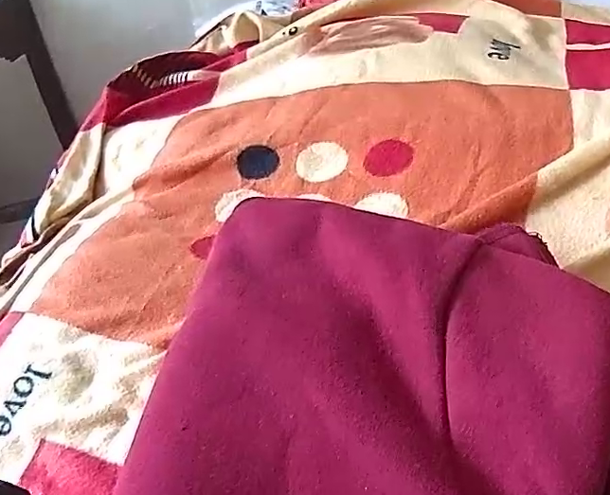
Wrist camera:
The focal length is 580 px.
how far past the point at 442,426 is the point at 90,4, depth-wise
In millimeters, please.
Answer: 1377 mm.
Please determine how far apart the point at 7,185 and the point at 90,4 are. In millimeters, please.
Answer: 883 mm.
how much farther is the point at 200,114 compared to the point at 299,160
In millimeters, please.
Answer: 98 mm.
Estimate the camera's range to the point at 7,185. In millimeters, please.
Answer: 2120 mm.
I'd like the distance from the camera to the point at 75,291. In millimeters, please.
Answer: 391 mm.
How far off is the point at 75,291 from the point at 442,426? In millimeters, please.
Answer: 293 mm.
